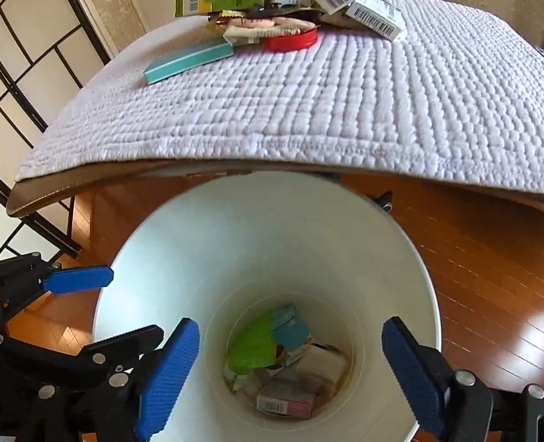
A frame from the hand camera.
(1) What's the difference between how far the pink box @ (x=284, y=403) is and how far the teal box @ (x=188, y=61) is from the camera (inches)? Leave out the unit.
Solution: 2.9
(2) Compared with the wooden floor @ (x=509, y=274), is the red lid @ (x=290, y=40) closer to the camera? Answer yes or no.
Solution: yes
(3) Going by depth from the camera, is the green wrapper @ (x=252, y=346) the nearer one relative to the quilted pale cloth @ (x=351, y=97)? Answer yes or no.
Solution: no
(4) Guess how far the white bin @ (x=260, y=229) is from the lens. (in inches) Leave out the unit.
Solution: 11.6
(5) What's the depth to point (x=295, y=420) (inches)? Leave out the unit.
Solution: 11.1
(6) Say the depth of point (x=288, y=52). (in inches) Leave out the unit.
Solution: 8.1
(7) Camera distance of point (x=264, y=386) (inches)? Leave out the unit.
Solution: 12.7
